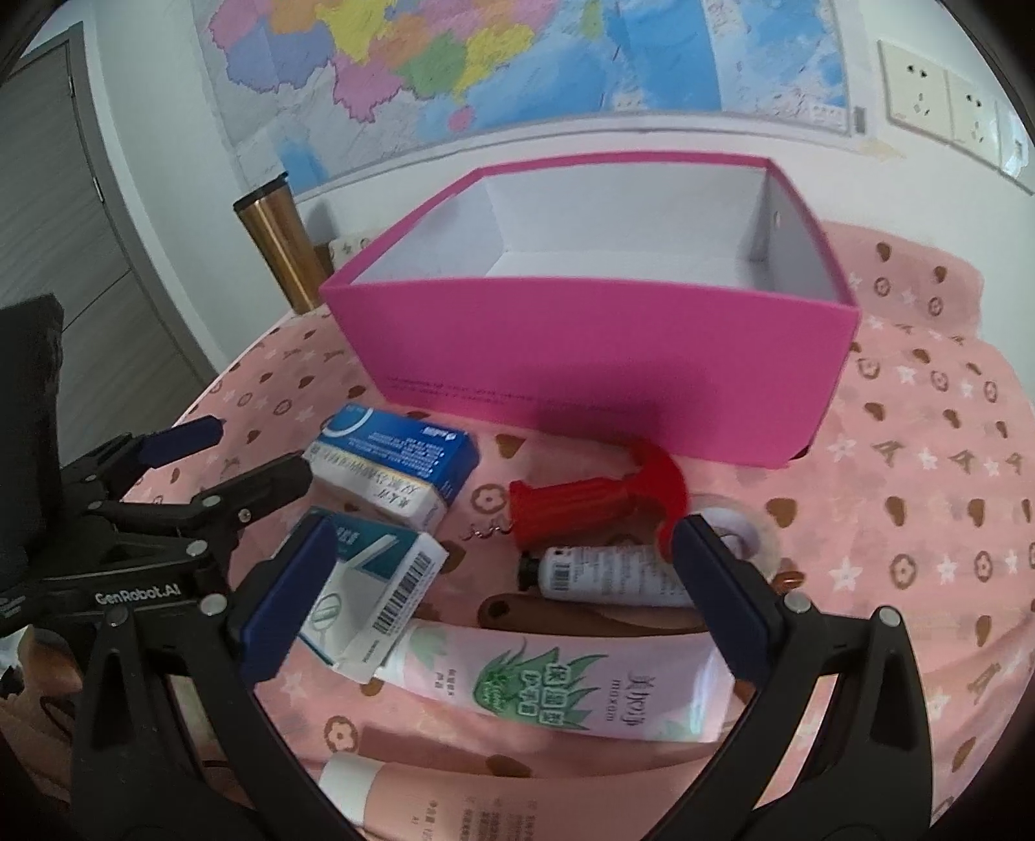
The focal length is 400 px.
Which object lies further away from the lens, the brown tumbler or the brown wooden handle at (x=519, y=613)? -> the brown tumbler
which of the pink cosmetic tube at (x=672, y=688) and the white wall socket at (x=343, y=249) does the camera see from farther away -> the white wall socket
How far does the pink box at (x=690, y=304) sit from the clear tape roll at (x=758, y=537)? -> approx. 10.4 centimeters
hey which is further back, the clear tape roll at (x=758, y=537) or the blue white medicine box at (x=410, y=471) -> the blue white medicine box
